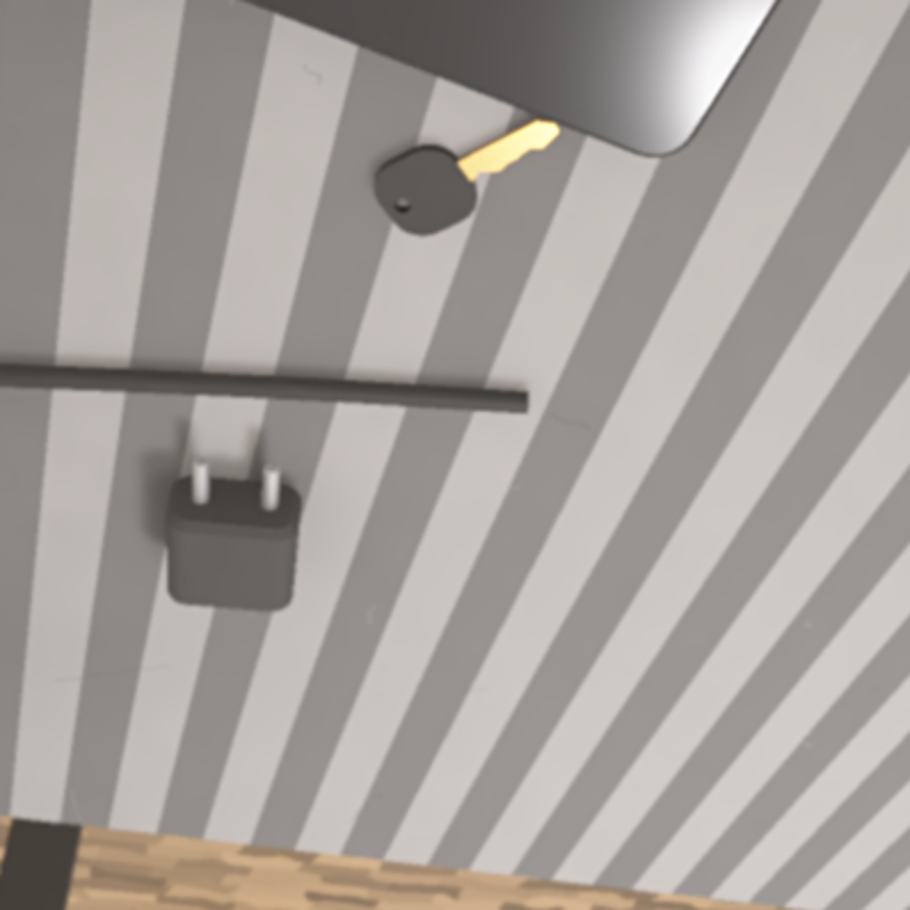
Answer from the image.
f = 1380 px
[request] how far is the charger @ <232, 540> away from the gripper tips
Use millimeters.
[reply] approx. 281 mm
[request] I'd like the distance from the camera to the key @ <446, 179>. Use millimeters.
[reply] approx. 322 mm
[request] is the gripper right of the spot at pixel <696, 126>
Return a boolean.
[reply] false
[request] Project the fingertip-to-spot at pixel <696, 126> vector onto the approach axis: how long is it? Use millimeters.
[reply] approx. 215 mm
